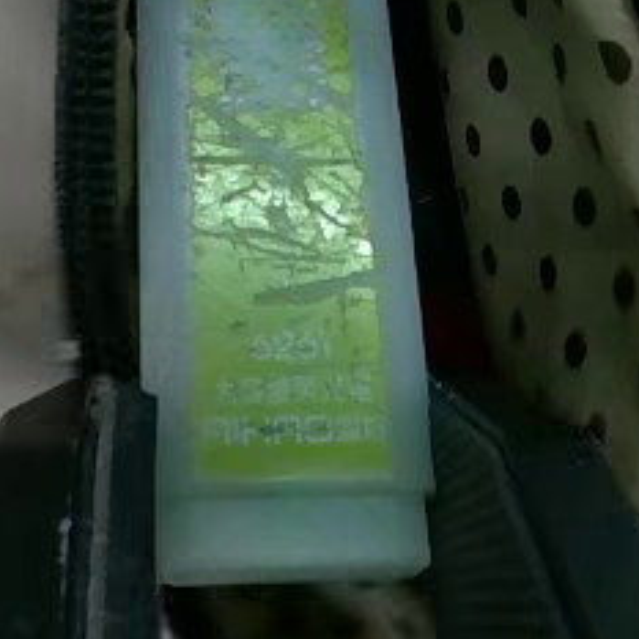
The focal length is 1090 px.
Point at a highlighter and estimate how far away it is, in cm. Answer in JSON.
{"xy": [281, 212], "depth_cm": 9.2}
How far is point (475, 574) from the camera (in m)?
0.077
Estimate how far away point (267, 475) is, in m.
0.086
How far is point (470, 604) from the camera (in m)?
0.079
